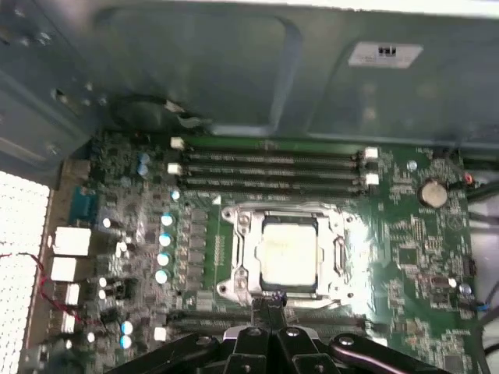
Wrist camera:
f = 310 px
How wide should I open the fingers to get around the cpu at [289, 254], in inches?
I'd put it at 1.8 in.
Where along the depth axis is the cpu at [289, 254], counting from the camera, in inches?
It's about 9.0 in away.
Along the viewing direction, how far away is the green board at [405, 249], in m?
Approximately 0.239 m.
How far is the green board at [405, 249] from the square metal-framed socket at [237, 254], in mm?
Straight line: 131 mm.
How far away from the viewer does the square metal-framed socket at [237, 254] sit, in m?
I'd estimate 0.233 m.
